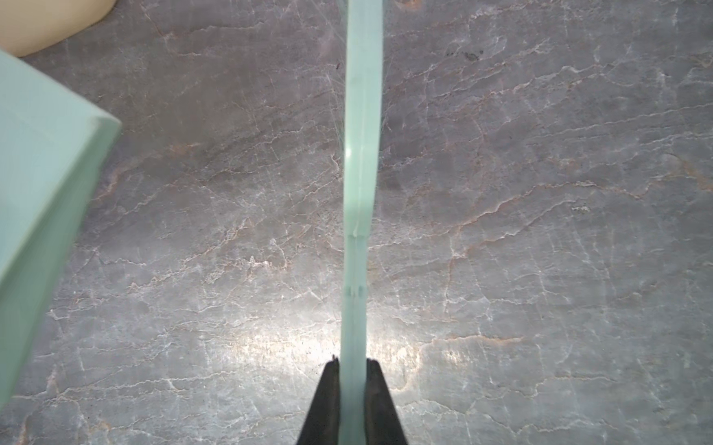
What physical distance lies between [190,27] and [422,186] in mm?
258

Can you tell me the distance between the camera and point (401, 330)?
22.9 cm

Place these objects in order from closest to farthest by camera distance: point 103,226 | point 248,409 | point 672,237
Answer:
1. point 672,237
2. point 248,409
3. point 103,226

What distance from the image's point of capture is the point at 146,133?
0.260 m

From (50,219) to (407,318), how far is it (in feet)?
0.701

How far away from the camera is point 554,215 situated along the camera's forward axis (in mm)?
215

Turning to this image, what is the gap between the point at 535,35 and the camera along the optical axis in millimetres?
216

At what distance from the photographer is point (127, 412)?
0.263 m

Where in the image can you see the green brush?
(360, 155)

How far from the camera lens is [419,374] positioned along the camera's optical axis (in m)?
0.227

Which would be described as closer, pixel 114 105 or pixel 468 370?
pixel 468 370

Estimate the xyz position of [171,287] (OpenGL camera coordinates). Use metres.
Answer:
(-0.176, -0.058, -0.256)

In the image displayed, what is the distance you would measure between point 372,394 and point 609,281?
0.230 meters

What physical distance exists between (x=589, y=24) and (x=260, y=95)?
0.878 ft

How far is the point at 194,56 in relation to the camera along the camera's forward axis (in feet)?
0.833

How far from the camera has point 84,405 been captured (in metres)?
0.270

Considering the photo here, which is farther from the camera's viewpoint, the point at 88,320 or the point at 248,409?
the point at 88,320

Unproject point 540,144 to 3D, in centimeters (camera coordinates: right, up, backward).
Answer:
(14.2, 5.6, -21.6)
